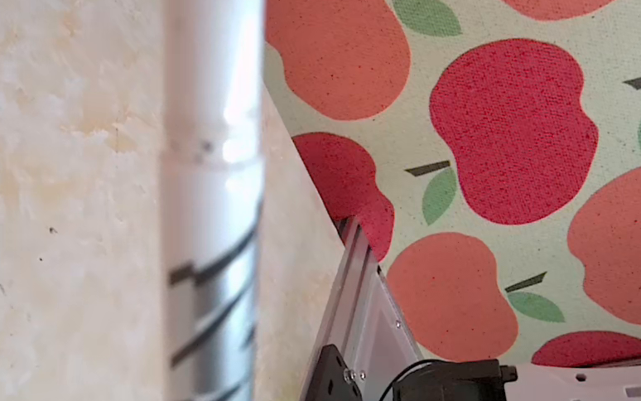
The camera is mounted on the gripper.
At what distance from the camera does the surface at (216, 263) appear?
5.6 cm
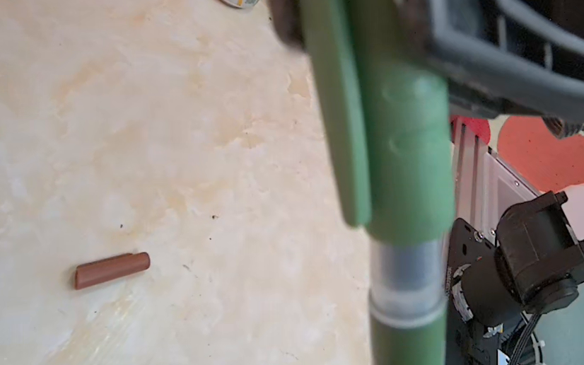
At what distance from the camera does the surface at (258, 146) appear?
46.2 cm
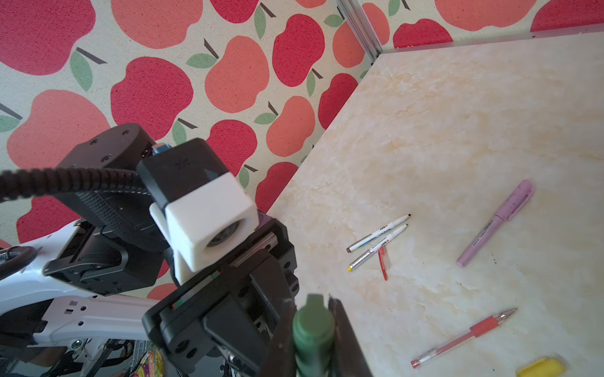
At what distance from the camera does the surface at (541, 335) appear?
23.4 cm
